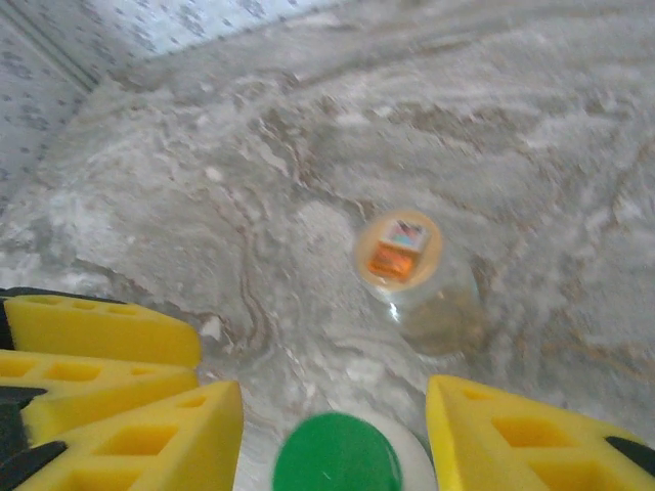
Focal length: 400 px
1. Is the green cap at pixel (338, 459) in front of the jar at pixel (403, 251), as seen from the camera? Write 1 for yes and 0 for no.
1
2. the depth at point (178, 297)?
34.8 cm
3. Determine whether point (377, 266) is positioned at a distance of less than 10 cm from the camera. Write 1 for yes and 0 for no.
0
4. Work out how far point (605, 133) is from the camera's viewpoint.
25.2 cm
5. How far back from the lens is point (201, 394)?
8.3 cm
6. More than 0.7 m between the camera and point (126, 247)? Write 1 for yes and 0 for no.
0
